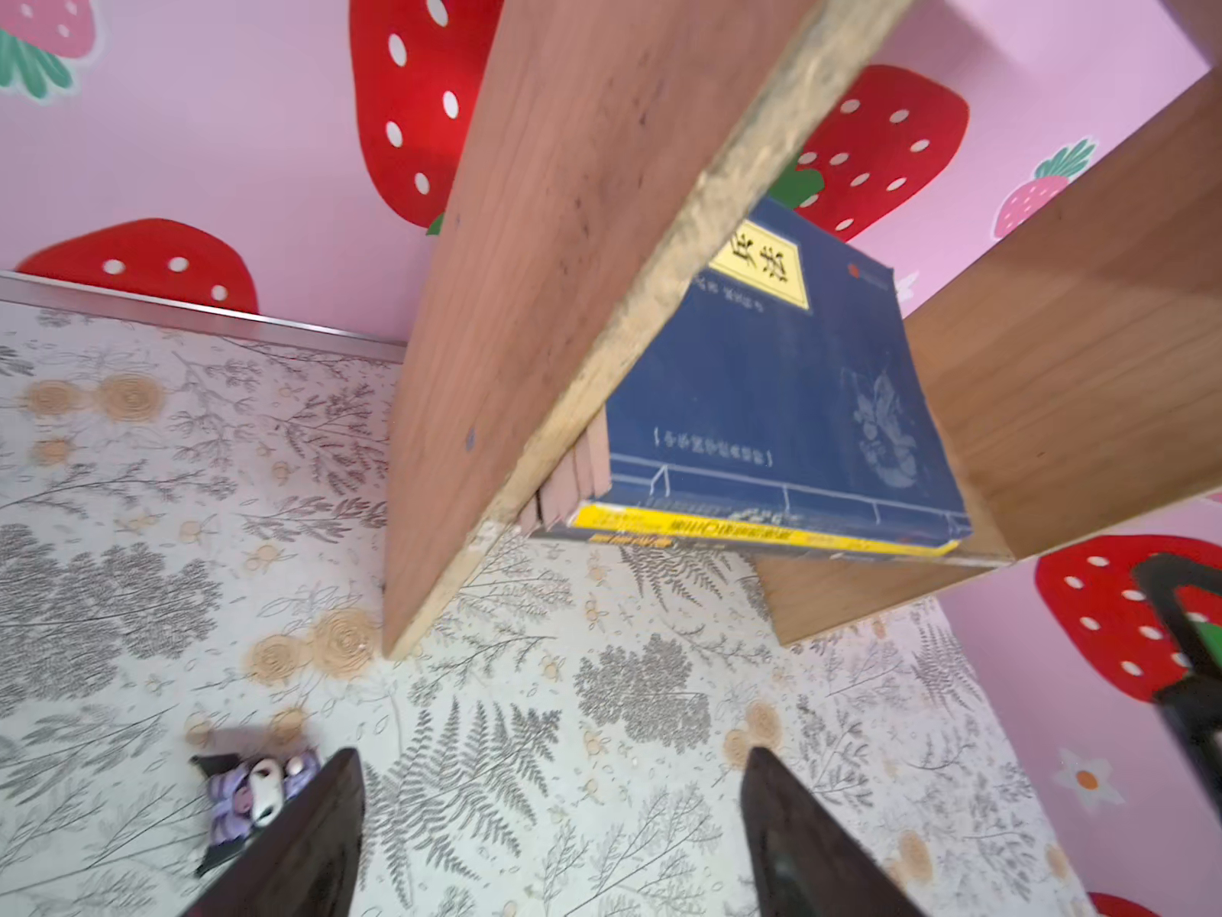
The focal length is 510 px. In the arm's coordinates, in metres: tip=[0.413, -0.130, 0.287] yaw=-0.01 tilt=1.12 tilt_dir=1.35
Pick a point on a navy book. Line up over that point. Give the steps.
Navy book: at (780, 398)
Going straight down, the gripper lands at: (368, 841)
Gap right in the picture ≈ 0.088 m
Gap up in the picture ≈ 0.116 m
Picture right, in the arm's axes = (cos(yaw), sin(yaw)) = (cos(-0.01), sin(-0.01)) = (1.000, -0.010)
Picture up, in the arm's axes = (-sin(yaw), cos(yaw)) = (0.010, 1.000)
Move = gap right × picture right + gap up × picture up = 0.088 × (1.000, -0.010) + 0.116 × (0.010, 1.000) = (0.089, 0.115) m
Target = tip + move = (0.413, -0.130) + (0.089, 0.115) = (0.502, -0.015) m
Distance to move = √(0.089² + 0.115²) = 0.145 m
Lined up to begin with (within 0.02 m)? 0.145 ≥ 0.02, so no
